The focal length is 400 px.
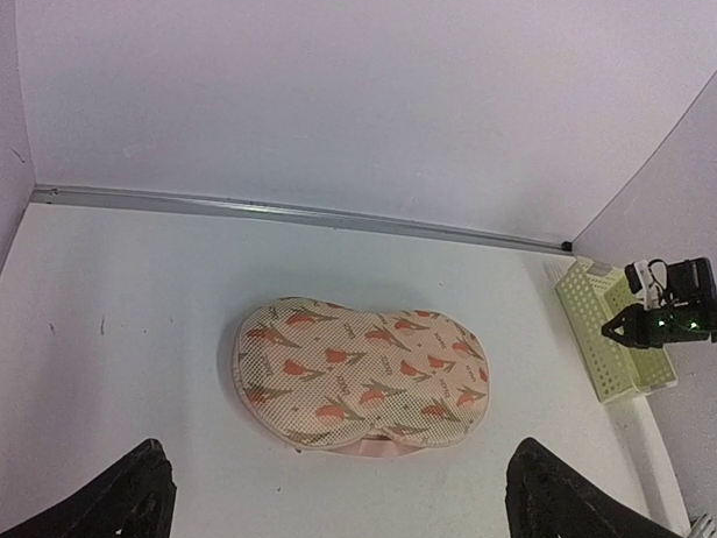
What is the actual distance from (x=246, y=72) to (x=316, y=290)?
0.962ft

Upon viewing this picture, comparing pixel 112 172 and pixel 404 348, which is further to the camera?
pixel 112 172

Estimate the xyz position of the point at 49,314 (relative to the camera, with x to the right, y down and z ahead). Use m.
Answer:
(-0.348, 0.053, 0.353)

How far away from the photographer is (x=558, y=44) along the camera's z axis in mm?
469

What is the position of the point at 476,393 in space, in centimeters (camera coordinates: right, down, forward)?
(14.0, 14.6, 44.1)

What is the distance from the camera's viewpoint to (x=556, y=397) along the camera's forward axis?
1.857 ft

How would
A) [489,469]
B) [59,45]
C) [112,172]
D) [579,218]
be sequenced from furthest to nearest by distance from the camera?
1. [579,218]
2. [112,172]
3. [489,469]
4. [59,45]

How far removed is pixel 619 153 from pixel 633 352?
430 millimetres

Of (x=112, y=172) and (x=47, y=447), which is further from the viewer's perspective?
(x=112, y=172)

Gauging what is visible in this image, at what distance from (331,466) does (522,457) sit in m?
0.34

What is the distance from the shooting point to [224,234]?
1.720 ft

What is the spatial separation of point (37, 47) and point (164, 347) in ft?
1.28

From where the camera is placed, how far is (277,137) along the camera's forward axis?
514 millimetres

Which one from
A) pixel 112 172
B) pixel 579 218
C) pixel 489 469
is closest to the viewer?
pixel 489 469

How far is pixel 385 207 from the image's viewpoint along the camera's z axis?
67.8cm

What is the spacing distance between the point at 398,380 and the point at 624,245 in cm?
72.4

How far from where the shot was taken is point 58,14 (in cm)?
28.6

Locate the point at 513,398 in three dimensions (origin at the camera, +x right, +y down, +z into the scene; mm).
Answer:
(228, 190, 533)

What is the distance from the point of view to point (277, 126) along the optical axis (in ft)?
1.64

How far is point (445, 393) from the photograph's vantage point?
0.42 m

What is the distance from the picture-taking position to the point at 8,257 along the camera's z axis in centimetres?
36.3

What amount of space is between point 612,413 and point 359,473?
50.8cm

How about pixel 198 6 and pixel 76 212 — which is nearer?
pixel 198 6
